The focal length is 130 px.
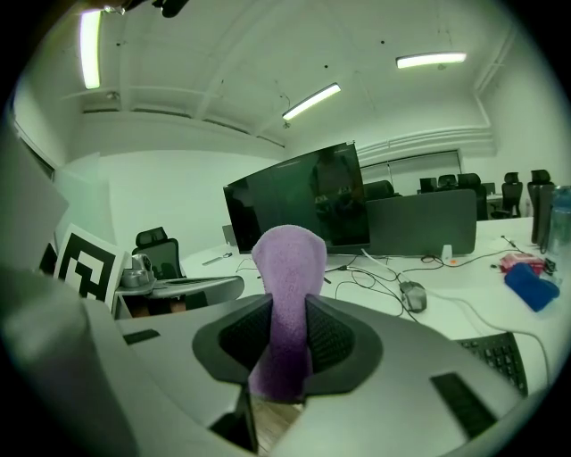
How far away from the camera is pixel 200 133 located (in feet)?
7.065

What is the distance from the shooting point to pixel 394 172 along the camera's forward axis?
253.0 centimetres

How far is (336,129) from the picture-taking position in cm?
278.1

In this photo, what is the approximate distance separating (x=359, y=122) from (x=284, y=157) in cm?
235.0

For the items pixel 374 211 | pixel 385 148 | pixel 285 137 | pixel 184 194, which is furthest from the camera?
pixel 285 137

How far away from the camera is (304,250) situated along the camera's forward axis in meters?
0.121

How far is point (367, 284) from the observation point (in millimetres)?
377

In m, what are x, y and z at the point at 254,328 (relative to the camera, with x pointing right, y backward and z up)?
(-0.022, -0.076, -0.066)

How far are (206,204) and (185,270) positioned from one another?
1.719 metres

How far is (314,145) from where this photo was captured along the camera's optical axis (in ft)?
10.881

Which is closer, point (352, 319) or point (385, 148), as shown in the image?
point (352, 319)

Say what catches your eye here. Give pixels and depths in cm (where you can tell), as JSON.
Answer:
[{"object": "cloth", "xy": [287, 295], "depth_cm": 10.0}, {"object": "keyboard", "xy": [493, 355]}]

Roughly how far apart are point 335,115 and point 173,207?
3.997 meters

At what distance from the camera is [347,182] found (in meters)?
0.405

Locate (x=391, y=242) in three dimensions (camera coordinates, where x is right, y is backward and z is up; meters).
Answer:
(0.419, -0.471, -0.055)

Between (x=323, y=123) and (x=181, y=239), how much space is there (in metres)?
4.088

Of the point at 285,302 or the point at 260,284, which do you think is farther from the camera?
the point at 260,284

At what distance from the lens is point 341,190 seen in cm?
42.0
